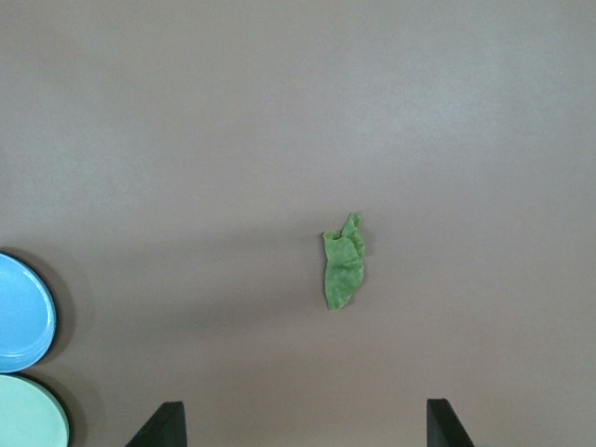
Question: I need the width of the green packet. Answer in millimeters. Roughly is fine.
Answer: Can't see any green packet

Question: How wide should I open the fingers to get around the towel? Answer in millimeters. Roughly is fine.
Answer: Not in the image

